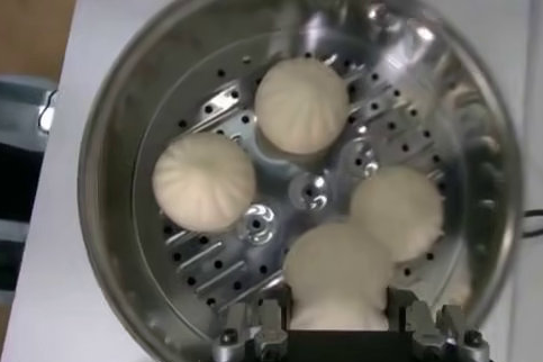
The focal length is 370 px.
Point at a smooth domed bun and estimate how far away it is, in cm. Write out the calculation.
Location: (202, 175)
Opposite edges: (168, 146), (238, 216)
Size in pixels = √((238 - 168)² + (216 - 146)²) = 99 px
Physical size ≈ 7.0 cm
Depth = focal length · physical size / size in pixels = 370 · 7.0 / 99 = 26.2 cm
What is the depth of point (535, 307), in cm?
48.0
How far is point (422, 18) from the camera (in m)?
0.272
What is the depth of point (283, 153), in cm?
31.5
